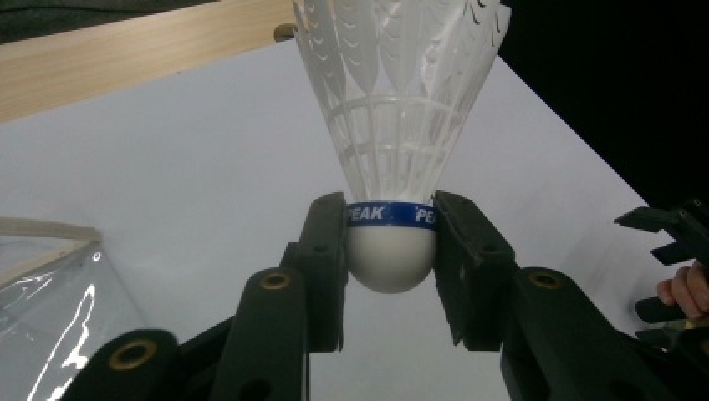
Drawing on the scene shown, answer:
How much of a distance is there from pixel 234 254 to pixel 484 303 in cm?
24.9

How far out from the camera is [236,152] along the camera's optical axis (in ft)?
1.085

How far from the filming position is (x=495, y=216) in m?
0.386

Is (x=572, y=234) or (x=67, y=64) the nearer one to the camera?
(x=67, y=64)

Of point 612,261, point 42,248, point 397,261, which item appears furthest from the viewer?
point 612,261

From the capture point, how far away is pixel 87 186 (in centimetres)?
28.1

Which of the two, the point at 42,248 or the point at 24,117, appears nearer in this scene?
the point at 42,248

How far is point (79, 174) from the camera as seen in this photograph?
283mm

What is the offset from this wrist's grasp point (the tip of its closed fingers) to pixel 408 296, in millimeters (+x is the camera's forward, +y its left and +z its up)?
(205, -38, -77)

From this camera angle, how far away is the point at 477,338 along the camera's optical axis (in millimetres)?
80

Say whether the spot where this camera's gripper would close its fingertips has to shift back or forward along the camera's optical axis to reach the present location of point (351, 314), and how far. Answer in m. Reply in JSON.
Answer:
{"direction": "forward", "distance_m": 0.184}

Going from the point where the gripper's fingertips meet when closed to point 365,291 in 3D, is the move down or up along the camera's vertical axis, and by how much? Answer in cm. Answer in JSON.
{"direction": "down", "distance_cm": 7.0}

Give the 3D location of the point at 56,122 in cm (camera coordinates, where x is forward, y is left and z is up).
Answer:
(29.4, 24.4, 6.3)

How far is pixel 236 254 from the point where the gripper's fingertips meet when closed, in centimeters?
21.0

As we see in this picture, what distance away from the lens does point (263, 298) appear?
0.066 metres

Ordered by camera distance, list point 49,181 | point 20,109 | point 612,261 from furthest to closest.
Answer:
point 612,261
point 20,109
point 49,181

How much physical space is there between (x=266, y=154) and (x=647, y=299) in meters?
0.397

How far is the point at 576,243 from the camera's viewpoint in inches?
15.73

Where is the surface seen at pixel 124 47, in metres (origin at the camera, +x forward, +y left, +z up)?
(0.368, 0.236, 0.157)

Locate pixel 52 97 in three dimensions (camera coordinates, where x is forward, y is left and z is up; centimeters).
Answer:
(32.3, 27.1, 9.2)

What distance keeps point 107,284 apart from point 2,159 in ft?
0.421

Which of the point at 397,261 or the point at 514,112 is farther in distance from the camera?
the point at 514,112

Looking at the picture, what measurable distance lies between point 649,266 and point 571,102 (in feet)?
0.912

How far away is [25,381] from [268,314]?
10.41 inches

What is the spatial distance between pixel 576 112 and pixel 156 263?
0.604 m

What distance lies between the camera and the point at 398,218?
87 millimetres

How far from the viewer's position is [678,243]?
30.4 cm
